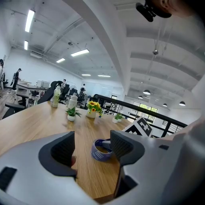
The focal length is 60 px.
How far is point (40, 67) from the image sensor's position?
2786 mm

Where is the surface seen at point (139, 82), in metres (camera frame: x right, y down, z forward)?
(3.457, -1.785, 5.253)

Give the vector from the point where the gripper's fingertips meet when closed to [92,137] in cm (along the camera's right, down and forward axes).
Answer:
(-4.0, 14.4, 19.9)

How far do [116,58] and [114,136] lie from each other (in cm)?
202.1

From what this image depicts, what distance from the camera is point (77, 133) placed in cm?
29.3

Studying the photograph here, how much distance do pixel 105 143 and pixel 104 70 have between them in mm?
5772

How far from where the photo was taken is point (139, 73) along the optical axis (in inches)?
166.28

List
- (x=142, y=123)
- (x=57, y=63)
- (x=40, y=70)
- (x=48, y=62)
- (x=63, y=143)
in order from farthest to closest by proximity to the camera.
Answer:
(x=57, y=63) > (x=48, y=62) > (x=40, y=70) > (x=142, y=123) > (x=63, y=143)

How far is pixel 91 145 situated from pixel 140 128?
0.225 m

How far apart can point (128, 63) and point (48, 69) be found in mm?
5965

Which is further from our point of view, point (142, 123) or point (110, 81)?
point (110, 81)

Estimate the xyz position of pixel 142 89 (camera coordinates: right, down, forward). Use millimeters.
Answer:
(4245, -1299, 5889)

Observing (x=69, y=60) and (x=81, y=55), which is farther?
(x=69, y=60)

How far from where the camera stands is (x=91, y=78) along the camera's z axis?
5734 millimetres

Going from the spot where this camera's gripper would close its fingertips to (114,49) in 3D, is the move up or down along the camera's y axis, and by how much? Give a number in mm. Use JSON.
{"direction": "up", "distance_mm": 1315}

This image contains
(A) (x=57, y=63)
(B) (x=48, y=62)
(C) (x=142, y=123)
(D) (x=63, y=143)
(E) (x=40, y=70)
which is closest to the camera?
(D) (x=63, y=143)

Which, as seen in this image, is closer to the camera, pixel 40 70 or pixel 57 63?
pixel 40 70

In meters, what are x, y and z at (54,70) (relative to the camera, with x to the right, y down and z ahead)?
(-4.027, -2.877, 3.926)

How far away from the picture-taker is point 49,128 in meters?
0.222

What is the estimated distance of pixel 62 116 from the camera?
40.8 centimetres

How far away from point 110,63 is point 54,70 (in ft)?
15.434

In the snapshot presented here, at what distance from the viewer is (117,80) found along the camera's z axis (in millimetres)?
5610

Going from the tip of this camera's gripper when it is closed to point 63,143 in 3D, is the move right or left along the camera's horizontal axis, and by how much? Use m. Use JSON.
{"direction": "left", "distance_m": 0.034}

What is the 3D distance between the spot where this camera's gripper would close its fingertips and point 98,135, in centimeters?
28.4

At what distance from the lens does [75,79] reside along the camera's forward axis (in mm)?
5863

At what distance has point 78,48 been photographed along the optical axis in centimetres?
283.8

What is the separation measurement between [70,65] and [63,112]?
6.414m
